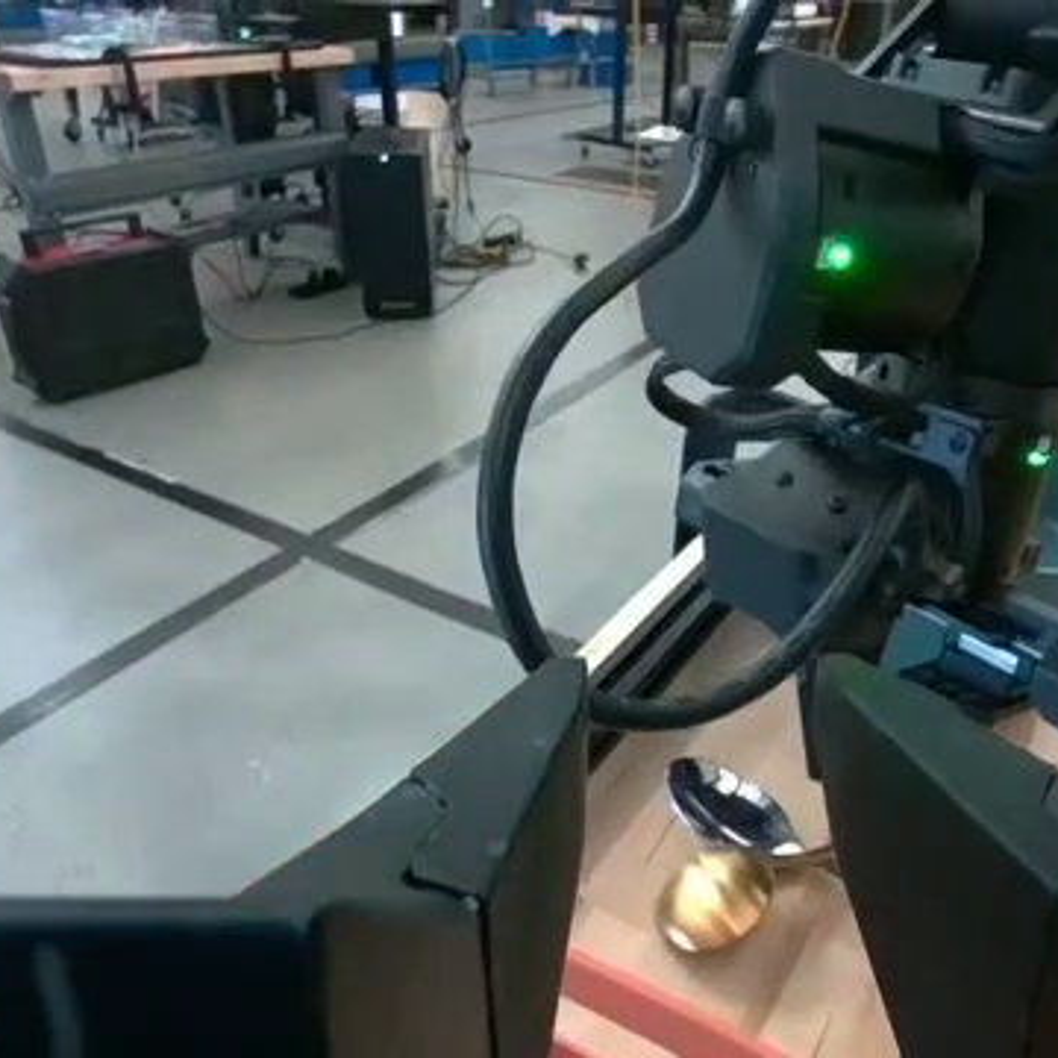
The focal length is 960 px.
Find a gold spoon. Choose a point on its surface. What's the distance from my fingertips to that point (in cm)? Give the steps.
Where the fingertips would meet: pixel (711, 703), depth ≈ 11.0 cm
Gold spoon: pixel (718, 894), depth ≈ 31.4 cm
Forward = object depth - fingertip depth = 31.4 - 11.0 = 20.4 cm
Right of the fingertips ≈ 2.1 cm
Down from the fingertips ≈ 9.9 cm
Distance = √(forward² + right² + down²) = √(20.4² + 2.1² + 9.9²) = 22.8 cm
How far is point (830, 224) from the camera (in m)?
0.220
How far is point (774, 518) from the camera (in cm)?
26.3
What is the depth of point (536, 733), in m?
0.083
